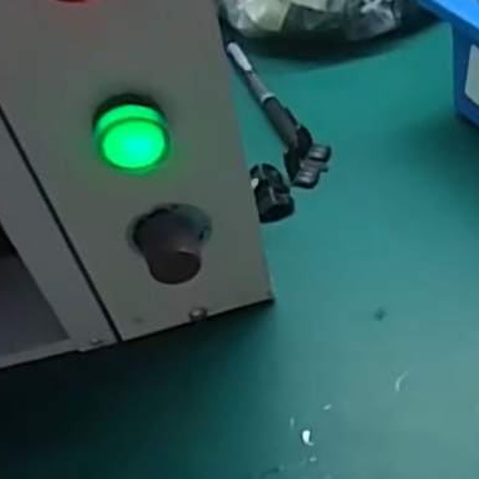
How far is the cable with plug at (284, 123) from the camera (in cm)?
51.9
